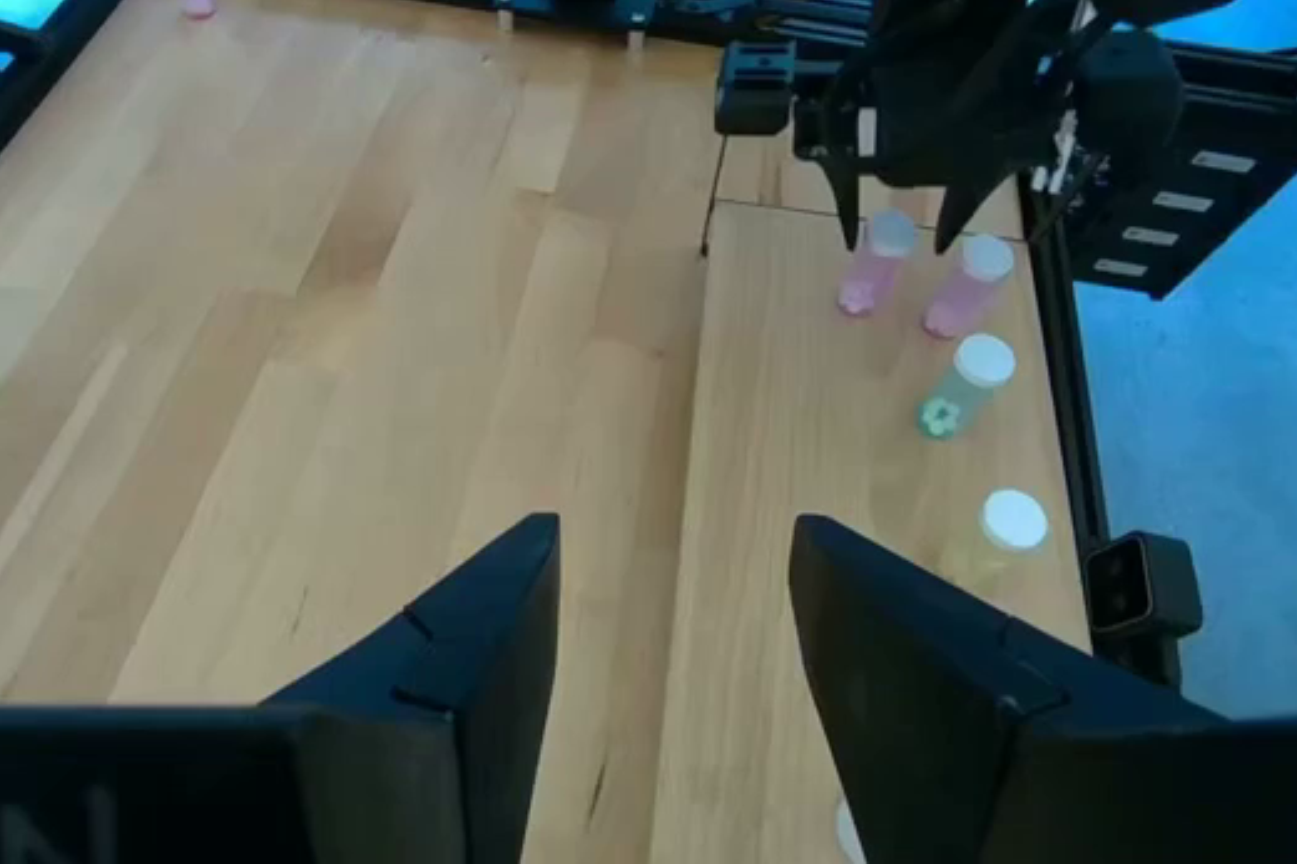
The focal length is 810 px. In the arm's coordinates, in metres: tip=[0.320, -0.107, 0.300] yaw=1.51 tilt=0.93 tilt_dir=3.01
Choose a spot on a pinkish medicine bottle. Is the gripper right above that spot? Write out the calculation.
Pinkish medicine bottle: pixel (884, 250)
Going straight down, the gripper lands at: (565, 833)
Gap right in the image: about 0.151 m
Gap up in the image: about 0.258 m
Image right, in the arm's axes = (cos(yaw), sin(yaw)) = (cos(1.51), sin(1.51)) = (0.061, 0.998)
Image up, in the arm's axes = (-sin(yaw), cos(yaw)) = (-0.998, 0.061)
Move = gap right * image right + gap up * image up = 0.151 * (0.061, 0.998) + 0.258 * (-0.998, 0.061) = (-0.248, 0.166) m
Goal = tip + move = (0.320, -0.107) + (-0.248, 0.166) = (0.072, 0.059) m
Distance to move = sqrt((-0.248)^2 + 0.166^2) = 0.298 m
Lined up (within 0.02 m)? 0.298 >= 0.02, so no
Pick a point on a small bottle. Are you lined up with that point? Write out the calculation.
Small bottle: pixel (962, 300)
Going straight down, the gripper lands at: (565, 833)
Gap right in the image: about 0.200 m
Gap up in the image: about 0.248 m
Image right, in the arm's axes = (cos(yaw), sin(yaw)) = (cos(1.51), sin(1.51)) = (0.061, 0.998)
Image up, in the arm's axes = (-sin(yaw), cos(yaw)) = (-0.998, 0.061)
Move = gap right * image right + gap up * image up = 0.200 * (0.061, 0.998) + 0.248 * (-0.998, 0.061) = (-0.235, 0.215) m
Goal = tip + move = (0.320, -0.107) + (-0.235, 0.215) = (0.085, 0.108) m
Distance to move = sqrt((-0.235)^2 + 0.215^2) = 0.319 m
Lined up (within 0.02 m)? 0.319 >= 0.02, so no
